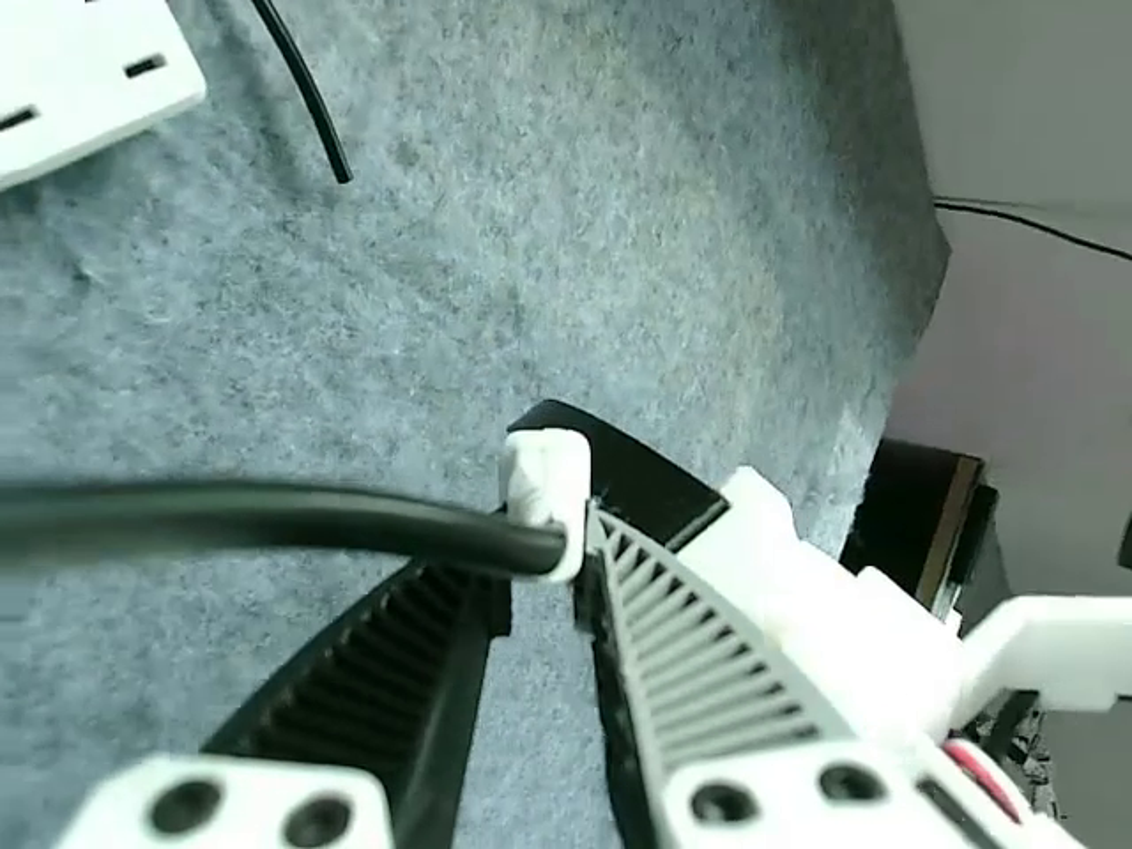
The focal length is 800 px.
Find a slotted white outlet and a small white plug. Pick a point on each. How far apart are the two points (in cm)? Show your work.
Slotted white outlet: pixel (71, 78), depth ≈ 12.5 cm
Small white plug: pixel (545, 474), depth ≈ 11.5 cm
Gap in the image plane ≈ 9.7 cm
Depth gap = 12.5 − 11.5 = 1.0 cm
Straight-line distance = √(gap in the image plane² + depth gap²) = √(9.7² + 1.0²) = 9.8 cm
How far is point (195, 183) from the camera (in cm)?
17.0
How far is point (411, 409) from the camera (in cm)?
23.2
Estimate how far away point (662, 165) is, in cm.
31.8
